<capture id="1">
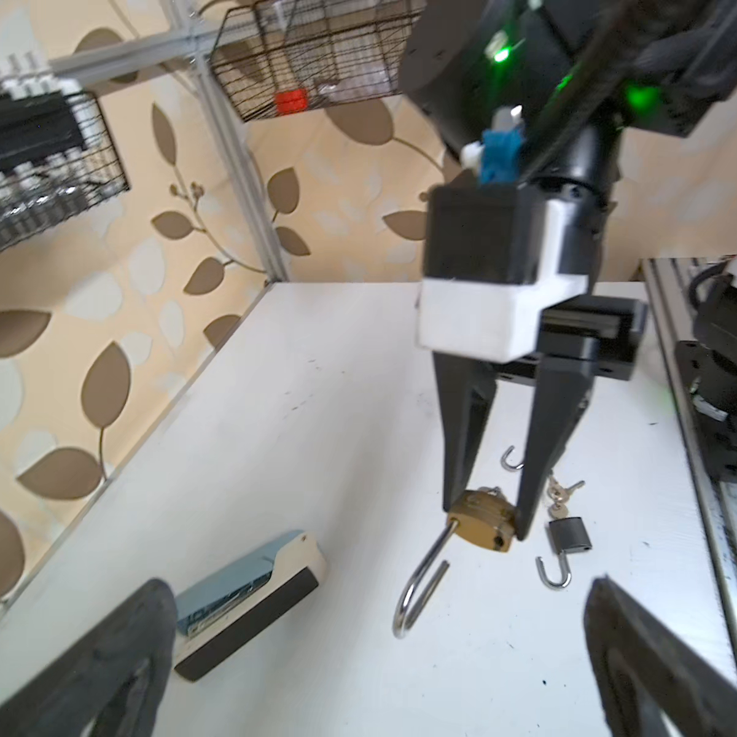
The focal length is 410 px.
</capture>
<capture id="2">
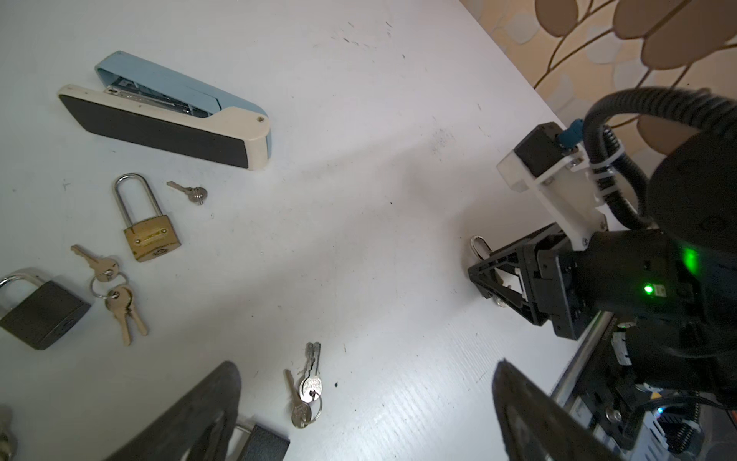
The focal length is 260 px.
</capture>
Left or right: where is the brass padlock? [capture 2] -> Left.
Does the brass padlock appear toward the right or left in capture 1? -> Right.
